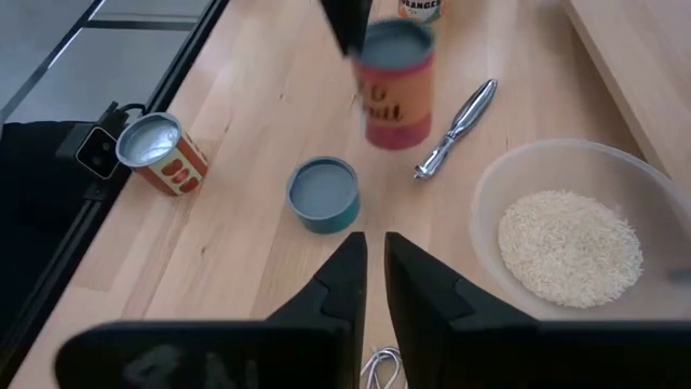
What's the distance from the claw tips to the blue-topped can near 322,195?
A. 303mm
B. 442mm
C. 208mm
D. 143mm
C
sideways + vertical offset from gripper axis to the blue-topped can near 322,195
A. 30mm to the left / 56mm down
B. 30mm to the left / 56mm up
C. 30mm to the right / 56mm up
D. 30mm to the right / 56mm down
A
